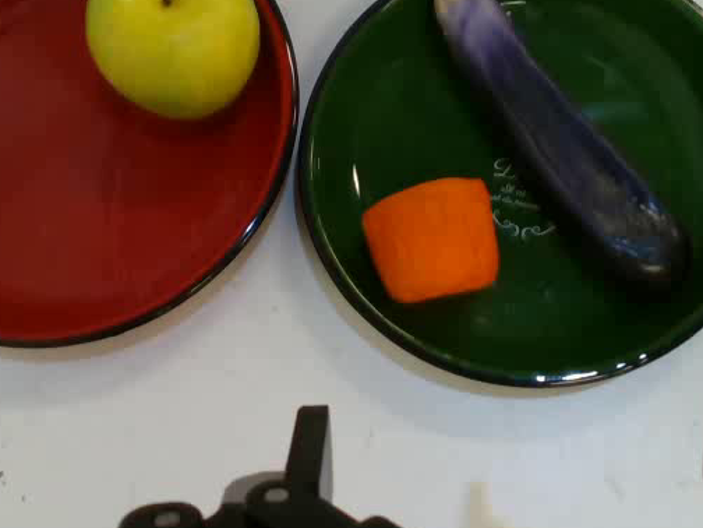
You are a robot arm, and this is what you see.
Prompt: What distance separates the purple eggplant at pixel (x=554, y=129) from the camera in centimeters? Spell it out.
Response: forty-one centimetres

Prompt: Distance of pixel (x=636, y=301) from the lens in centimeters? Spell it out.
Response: forty-one centimetres

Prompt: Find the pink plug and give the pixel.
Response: not found

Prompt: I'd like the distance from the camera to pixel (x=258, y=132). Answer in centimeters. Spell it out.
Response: forty-five centimetres

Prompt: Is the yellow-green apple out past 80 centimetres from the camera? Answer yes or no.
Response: no

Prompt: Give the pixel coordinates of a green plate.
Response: (x=695, y=113)

